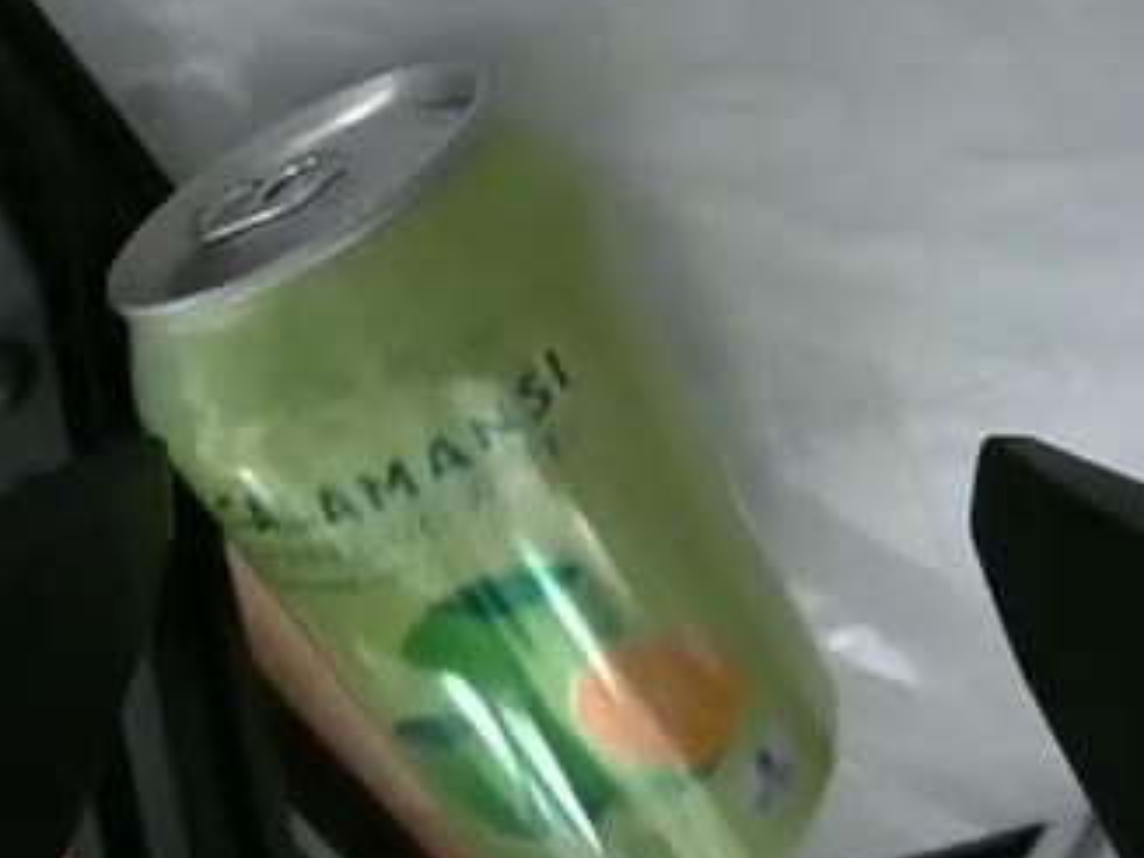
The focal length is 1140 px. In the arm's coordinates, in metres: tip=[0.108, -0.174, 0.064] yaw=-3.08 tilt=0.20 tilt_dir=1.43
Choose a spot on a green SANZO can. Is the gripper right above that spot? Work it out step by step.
Green SANZO can: pixel (414, 400)
Spot straight below the gripper: (553, 300)
Error right in the picture: about -0.015 m
Error up in the picture: about -0.007 m
Picture right, in the arm's axes = (cos(yaw), sin(yaw)) = (cos(-3.08), sin(-3.08)) = (-0.998, -0.062)
Picture up, in the arm's axes = (-sin(yaw), cos(yaw)) = (0.062, -0.998)
Move = error right * picture right + error up * picture up = -0.015 * (-0.998, -0.062) + (-0.007) * (0.062, -0.998) = (0.015, 0.008) m
Goal = tip + move = (0.108, -0.174) + (0.015, 0.008) = (0.123, -0.166) m
Distance to move = sqrt(0.015^2 + 0.008^2) = 0.017 m
Lined up (within 0.02 m)? 0.017 < 0.02, so yes
